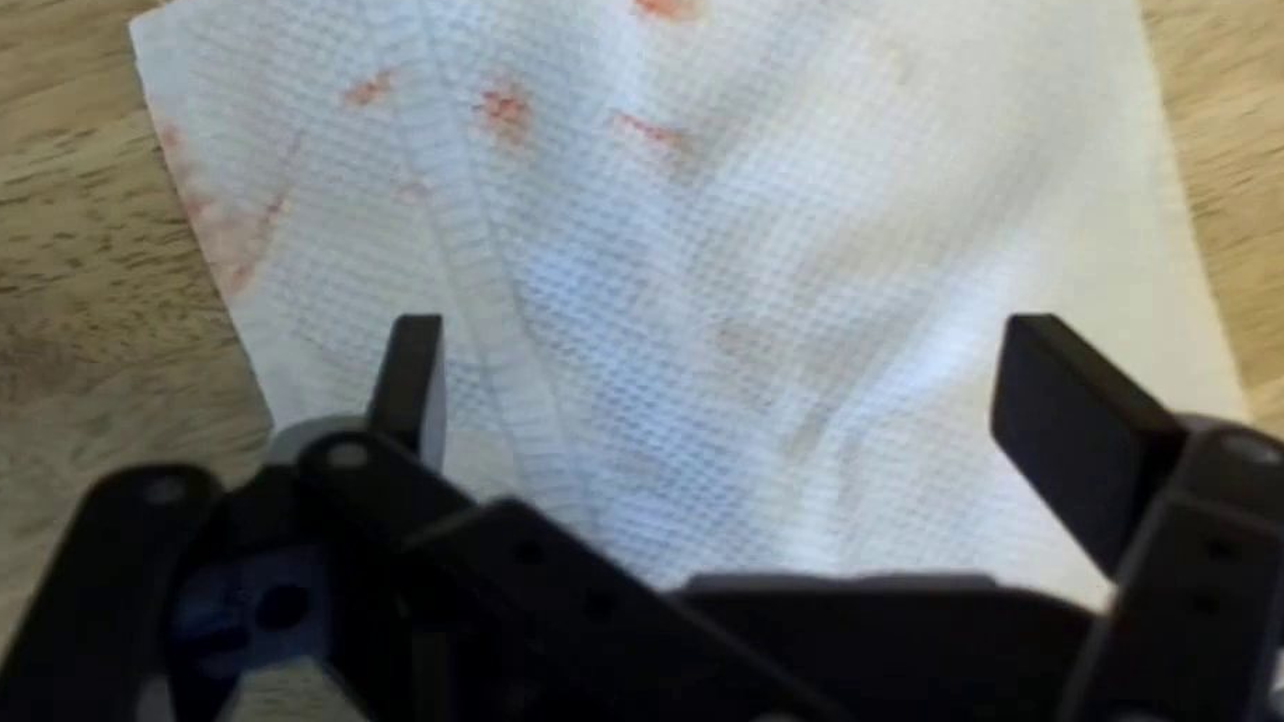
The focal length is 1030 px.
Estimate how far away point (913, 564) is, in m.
0.307
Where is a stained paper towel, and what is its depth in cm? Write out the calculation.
Pixel: (693, 175)
Edges: (255, 377), (1170, 145)
Size in the image = sqrt((1170 - 255)^2 + (377 - 145)^2) = 944 px
True size: about 27.3 cm
Distance = focal length * true size / size in the image = 1030 * 27.3 / 944 = 29.8 cm
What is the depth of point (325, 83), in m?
0.275
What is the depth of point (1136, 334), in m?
0.310
